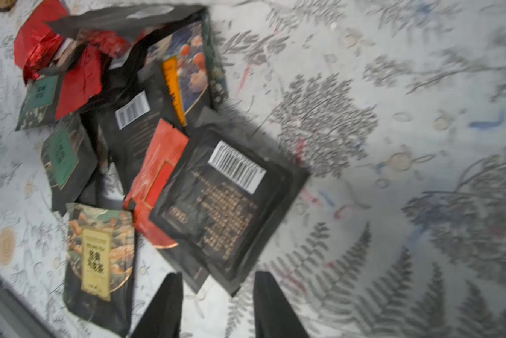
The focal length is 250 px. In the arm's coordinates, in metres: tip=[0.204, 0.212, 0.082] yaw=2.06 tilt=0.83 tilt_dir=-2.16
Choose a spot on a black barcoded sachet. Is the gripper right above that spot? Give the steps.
Black barcoded sachet: at (223, 196)
Spot straight below the gripper: (271, 257)
Error right in the image: about -0.026 m
Error up in the image: about 0.033 m
Image right, in the arm's axes = (cos(yaw), sin(yaw)) = (cos(2.06), sin(2.06)) = (-0.470, 0.883)
Image up, in the arm's axes = (-sin(yaw), cos(yaw)) = (-0.883, -0.470)
Move = error right * image right + error up * image up = -0.026 * (-0.470, 0.883) + 0.033 * (-0.883, -0.470) = (-0.017, -0.038) m
Goal = tip + move = (0.204, 0.212) + (-0.017, -0.038) = (0.187, 0.174) m
Length of the move = sqrt((-0.017)^2 + (-0.038)^2) = 0.042 m
Lined up (within 0.02 m)? 0.042 >= 0.02, so no
